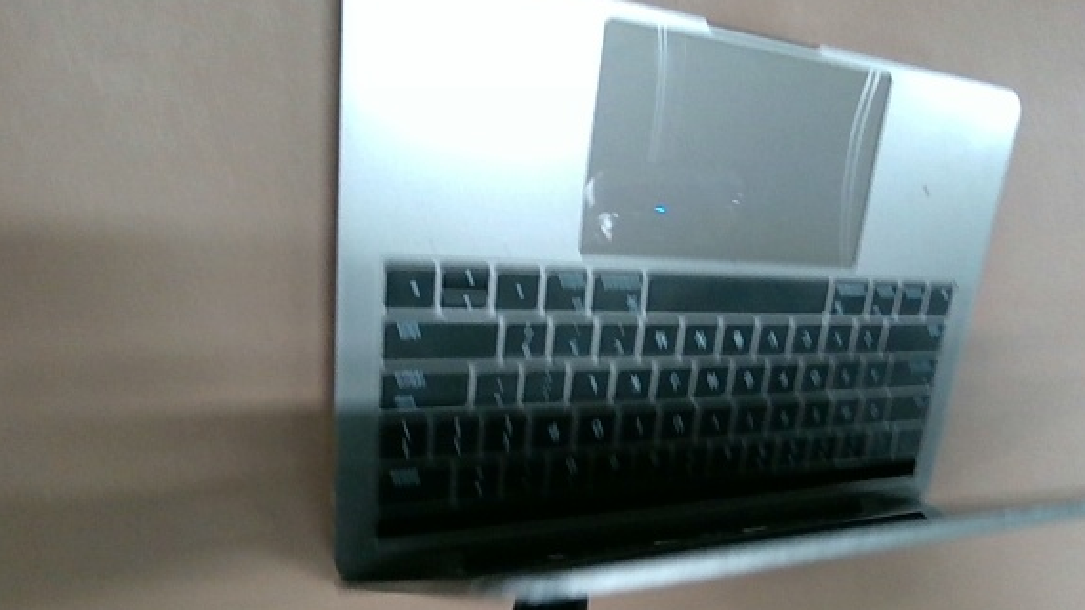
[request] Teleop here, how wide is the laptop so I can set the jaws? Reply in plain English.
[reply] For the laptop, the width is 0.225 metres.
